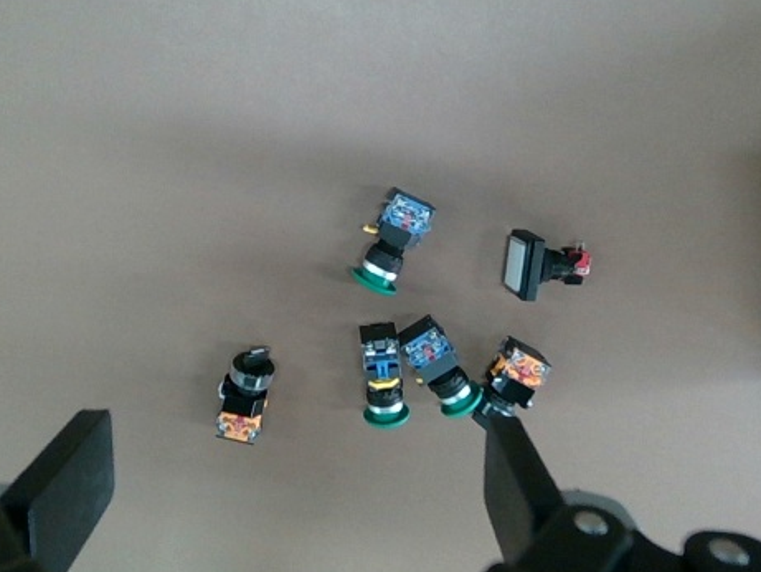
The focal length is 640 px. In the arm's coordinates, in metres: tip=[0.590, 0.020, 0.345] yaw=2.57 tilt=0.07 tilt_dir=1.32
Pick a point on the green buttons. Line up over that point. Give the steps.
Green buttons: pixel (383, 376)
Where the gripper would land: (319, 191)
Error right in the picture ≈ 0.047 m
Error up in the picture ≈ -0.142 m
Picture right, in the arm's axes = (cos(yaw), sin(yaw)) = (cos(2.57), sin(2.57)) = (-0.841, 0.541)
Picture up, in the arm's axes = (-sin(yaw), cos(yaw)) = (-0.541, -0.841)
Move = error right × picture right + error up × picture up = 0.047 × (-0.841, 0.541) + (-0.142) × (-0.541, -0.841) = (0.037, 0.145) m
New position = tip + move = (0.590, 0.020) + (0.037, 0.145) = (0.627, 0.165) m
Distance to move = √(0.037² + 0.145²) = 0.150 m
Lined up before the move (within 0.02 m)? 0.150 ≥ 0.02, so no
